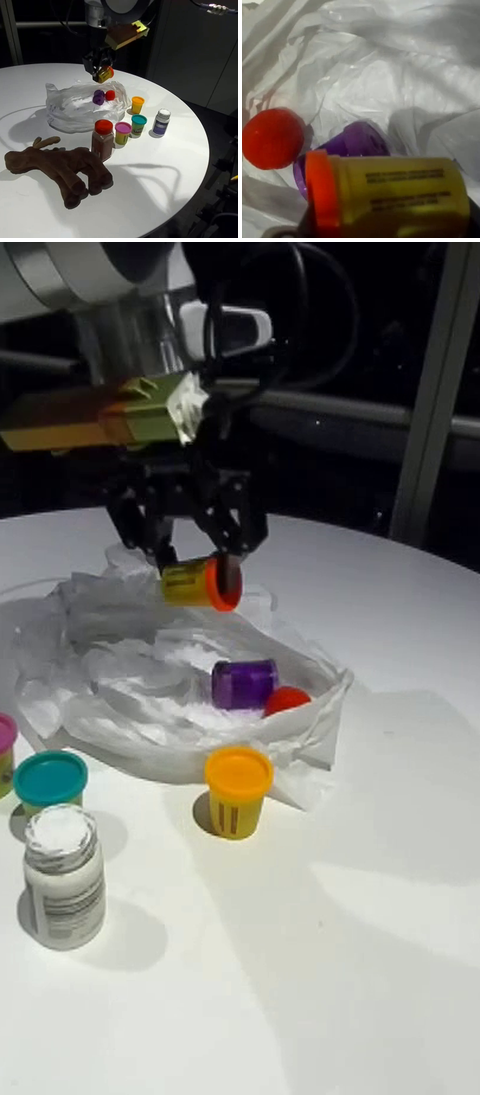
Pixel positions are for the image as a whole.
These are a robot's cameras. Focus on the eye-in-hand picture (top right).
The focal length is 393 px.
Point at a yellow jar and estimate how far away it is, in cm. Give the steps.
Pixel: (400, 205)
Edges: (312, 209), (469, 209)
Apparent size = 469 - 312 = 157 px
Real size: about 5.8 cm
Depth = focal length * real size / apparent size = 393 * 5.8 / 157 = 14.5 cm
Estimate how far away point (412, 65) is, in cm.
25.7
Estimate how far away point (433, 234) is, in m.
0.142
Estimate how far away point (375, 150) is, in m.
0.260
